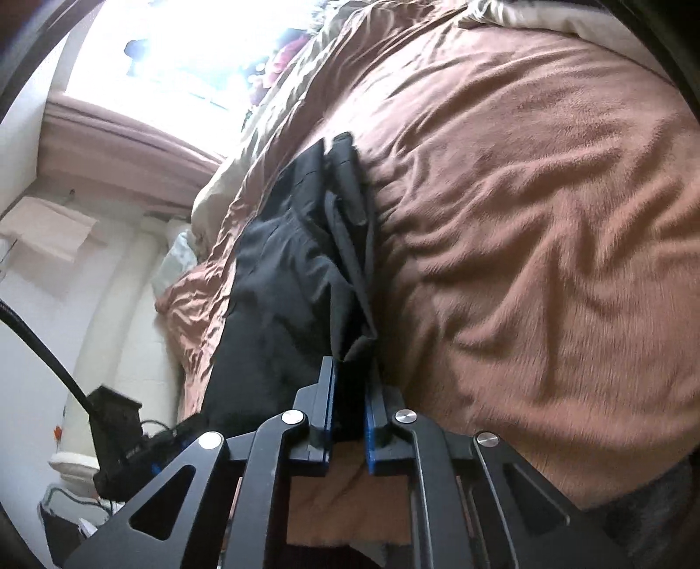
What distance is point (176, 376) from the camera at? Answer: 1270 millimetres
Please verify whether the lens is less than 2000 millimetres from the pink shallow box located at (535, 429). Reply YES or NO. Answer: not in this picture
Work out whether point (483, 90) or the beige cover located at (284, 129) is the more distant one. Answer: the beige cover located at (284, 129)
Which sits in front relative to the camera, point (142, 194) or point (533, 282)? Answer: point (533, 282)
